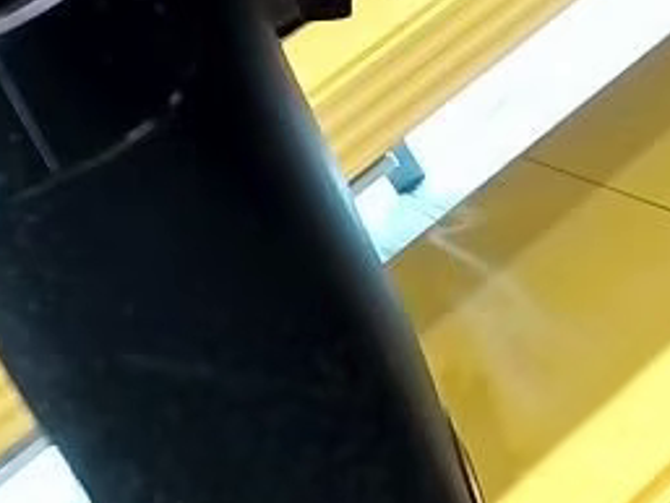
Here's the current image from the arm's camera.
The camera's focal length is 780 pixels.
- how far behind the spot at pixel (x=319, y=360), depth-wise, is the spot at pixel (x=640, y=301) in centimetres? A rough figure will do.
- 60 cm
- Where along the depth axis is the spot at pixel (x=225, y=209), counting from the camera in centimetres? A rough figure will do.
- 7 cm
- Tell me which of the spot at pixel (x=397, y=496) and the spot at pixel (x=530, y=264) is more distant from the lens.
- The spot at pixel (x=530, y=264)
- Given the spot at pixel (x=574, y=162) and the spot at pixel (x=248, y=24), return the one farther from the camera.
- The spot at pixel (x=574, y=162)
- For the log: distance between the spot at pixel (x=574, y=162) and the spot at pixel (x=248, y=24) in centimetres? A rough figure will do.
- 83 cm
